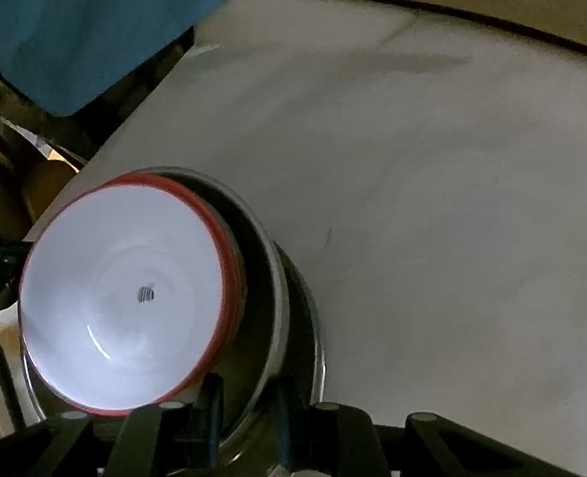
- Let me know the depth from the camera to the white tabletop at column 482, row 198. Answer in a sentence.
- The range from the camera to the white tabletop at column 482, row 198 is 220 millimeters.
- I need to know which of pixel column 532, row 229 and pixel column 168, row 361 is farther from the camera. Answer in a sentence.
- Depth comparison of pixel column 532, row 229 and pixel column 168, row 361: the farther is pixel column 532, row 229.
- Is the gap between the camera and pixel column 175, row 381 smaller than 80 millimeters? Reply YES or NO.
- NO
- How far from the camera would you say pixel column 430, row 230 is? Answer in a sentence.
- The z-distance from the camera to pixel column 430, row 230 is 221 millimeters.
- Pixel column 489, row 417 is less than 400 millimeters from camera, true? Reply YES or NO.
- YES
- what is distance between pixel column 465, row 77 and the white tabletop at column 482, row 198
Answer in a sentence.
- A straight line from pixel column 465, row 77 to the white tabletop at column 482, row 198 would be 87 millimeters long.
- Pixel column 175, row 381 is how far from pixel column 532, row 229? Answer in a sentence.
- The direct distance between pixel column 532, row 229 and pixel column 175, row 381 works out to 179 millimeters.
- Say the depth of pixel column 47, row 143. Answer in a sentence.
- Along the camera's viewing axis, pixel column 47, row 143 is 316 millimeters out.
